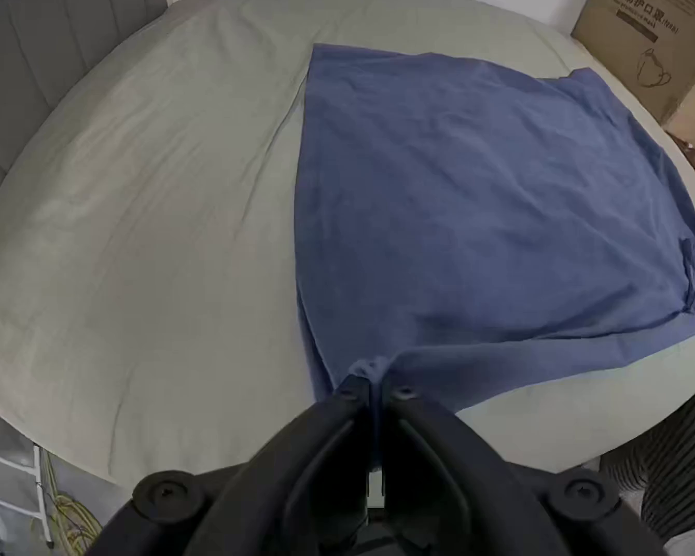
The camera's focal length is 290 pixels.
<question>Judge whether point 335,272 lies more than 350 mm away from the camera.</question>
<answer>No.</answer>
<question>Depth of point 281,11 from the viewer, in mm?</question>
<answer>437</answer>
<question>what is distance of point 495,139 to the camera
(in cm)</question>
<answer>27.3</answer>
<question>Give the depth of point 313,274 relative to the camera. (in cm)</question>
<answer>20.6</answer>
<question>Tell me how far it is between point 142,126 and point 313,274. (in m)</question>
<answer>0.296</answer>
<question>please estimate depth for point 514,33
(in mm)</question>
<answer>477</answer>
